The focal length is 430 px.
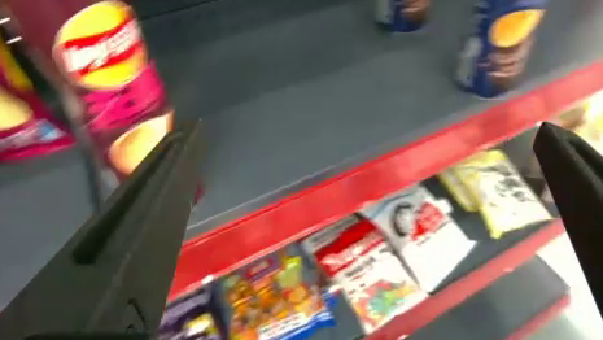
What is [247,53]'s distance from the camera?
529 millimetres

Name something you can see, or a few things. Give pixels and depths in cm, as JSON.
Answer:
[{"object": "maroon can", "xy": [88, 49], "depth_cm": 23.9}, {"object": "shelf", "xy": [317, 95], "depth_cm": 45.4}]

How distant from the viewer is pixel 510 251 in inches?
29.84

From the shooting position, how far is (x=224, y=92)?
1.553ft

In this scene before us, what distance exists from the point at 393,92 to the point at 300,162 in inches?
5.47

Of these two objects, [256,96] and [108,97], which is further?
[256,96]

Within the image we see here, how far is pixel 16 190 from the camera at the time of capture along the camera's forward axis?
0.405 meters

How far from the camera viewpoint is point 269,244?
1.179 feet

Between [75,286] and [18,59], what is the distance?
0.490m

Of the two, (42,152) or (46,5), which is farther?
(42,152)

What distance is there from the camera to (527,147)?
2.927 feet

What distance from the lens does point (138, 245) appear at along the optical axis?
85mm

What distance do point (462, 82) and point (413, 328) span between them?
44.9 centimetres

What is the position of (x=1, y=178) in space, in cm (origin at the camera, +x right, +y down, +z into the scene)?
(-27.5, 0.7, 41.8)

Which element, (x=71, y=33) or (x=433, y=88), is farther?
(x=433, y=88)

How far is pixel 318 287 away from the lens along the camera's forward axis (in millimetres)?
712

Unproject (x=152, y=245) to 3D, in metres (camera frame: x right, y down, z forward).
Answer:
(-0.031, 0.016, 0.093)

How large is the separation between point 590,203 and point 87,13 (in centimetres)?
24.2
